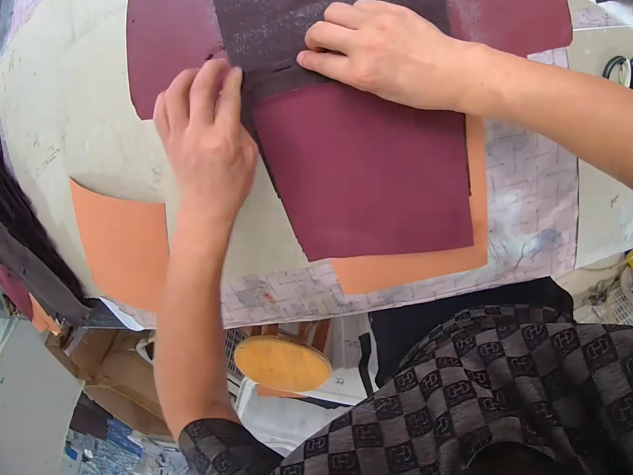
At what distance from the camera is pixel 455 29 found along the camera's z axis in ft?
0.79

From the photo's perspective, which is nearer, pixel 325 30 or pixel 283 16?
pixel 325 30

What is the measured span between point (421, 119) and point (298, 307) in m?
0.33

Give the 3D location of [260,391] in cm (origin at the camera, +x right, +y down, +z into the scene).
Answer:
(-26.2, 63.2, 118.4)

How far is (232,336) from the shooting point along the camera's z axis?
1679mm

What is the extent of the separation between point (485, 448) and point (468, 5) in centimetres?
38.8

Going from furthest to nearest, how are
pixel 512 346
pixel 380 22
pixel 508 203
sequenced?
pixel 508 203 → pixel 512 346 → pixel 380 22

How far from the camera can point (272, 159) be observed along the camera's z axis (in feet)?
1.13

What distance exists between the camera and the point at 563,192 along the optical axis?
323 mm

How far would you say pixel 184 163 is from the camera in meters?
0.26

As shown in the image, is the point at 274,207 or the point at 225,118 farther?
the point at 274,207

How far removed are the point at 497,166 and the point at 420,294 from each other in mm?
216

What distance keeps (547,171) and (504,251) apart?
0.13 metres

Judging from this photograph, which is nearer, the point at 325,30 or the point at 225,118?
the point at 325,30

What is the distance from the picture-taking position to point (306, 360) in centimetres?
82.8

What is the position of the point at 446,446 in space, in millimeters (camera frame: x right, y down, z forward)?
(81, 150, 170)

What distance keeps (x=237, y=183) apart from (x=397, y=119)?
17.2cm

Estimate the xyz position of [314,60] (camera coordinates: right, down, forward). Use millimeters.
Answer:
(-9, -160, 254)

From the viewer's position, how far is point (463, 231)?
1.160ft

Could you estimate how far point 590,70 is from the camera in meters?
0.22

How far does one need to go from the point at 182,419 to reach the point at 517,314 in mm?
473

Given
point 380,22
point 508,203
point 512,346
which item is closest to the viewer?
point 380,22

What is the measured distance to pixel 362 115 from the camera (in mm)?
301
